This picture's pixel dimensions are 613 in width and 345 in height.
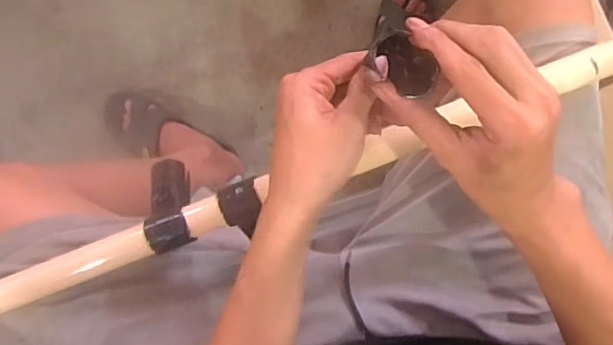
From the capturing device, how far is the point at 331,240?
0.649 metres

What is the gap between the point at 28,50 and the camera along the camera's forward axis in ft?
3.136

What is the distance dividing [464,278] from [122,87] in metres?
0.700

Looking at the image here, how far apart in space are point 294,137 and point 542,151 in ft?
0.496

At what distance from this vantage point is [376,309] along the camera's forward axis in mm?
456

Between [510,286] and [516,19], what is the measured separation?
0.738 feet

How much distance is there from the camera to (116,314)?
473 millimetres

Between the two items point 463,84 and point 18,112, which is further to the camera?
point 18,112

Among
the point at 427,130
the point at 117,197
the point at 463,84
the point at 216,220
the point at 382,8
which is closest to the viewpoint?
the point at 463,84

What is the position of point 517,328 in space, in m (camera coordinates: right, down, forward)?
(0.173, 0.127, 0.436)

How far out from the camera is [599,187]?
442 millimetres

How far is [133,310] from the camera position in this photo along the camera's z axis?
18.64 inches

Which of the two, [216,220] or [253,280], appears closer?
[253,280]

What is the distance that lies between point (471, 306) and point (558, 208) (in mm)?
146

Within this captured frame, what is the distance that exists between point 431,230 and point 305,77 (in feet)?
0.659

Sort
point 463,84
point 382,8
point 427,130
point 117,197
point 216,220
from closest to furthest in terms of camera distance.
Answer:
point 463,84 < point 427,130 < point 216,220 < point 117,197 < point 382,8

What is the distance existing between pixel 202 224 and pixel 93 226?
13.2 cm

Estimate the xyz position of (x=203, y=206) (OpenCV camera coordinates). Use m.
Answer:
(-0.084, 0.027, 0.449)

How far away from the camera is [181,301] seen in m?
0.474

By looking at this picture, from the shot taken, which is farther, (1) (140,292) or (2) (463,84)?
(1) (140,292)

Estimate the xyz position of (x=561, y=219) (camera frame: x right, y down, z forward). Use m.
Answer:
(0.165, 0.030, 0.337)

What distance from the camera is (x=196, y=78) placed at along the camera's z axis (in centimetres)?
93.8

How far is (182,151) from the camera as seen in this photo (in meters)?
0.812
